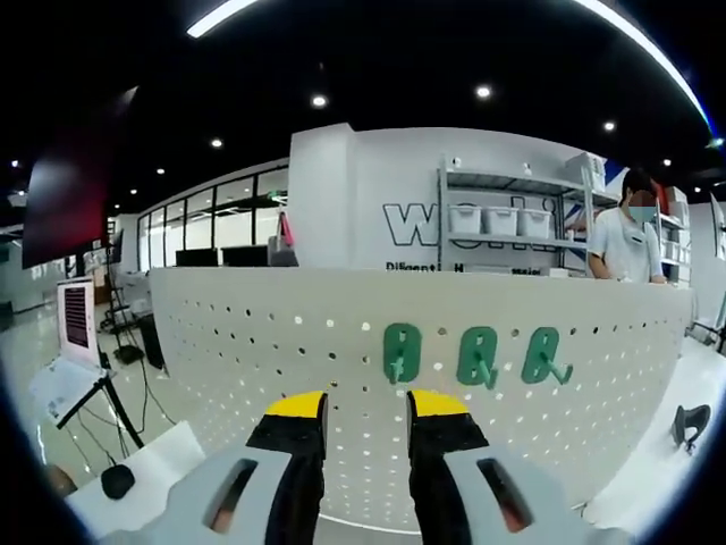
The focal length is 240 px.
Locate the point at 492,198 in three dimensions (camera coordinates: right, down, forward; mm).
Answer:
(1348, -886, 2209)

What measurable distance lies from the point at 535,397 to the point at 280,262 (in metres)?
2.55

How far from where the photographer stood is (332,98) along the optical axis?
2.19 metres

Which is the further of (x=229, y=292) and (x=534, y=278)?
(x=229, y=292)

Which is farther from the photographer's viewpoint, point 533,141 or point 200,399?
point 533,141

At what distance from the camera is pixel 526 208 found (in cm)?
212.0

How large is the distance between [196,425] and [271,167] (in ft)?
12.51

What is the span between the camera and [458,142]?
222.9 centimetres

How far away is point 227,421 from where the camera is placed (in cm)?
22.9

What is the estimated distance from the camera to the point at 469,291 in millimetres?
140

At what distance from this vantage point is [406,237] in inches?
98.28

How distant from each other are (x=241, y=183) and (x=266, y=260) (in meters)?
1.57

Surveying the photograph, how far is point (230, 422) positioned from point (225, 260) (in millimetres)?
3966

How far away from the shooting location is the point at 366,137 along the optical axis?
2.47 m

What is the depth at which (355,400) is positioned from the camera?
17.3cm

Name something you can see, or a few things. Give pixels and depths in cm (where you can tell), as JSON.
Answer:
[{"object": "tripod", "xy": [123, 416]}, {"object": "person", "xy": [626, 241]}, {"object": "pegboard", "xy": [284, 341], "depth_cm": 18.1}]

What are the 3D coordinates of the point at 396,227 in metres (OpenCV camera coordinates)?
(0.316, -0.568, 2.506)

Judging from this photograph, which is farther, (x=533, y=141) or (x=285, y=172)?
(x=285, y=172)
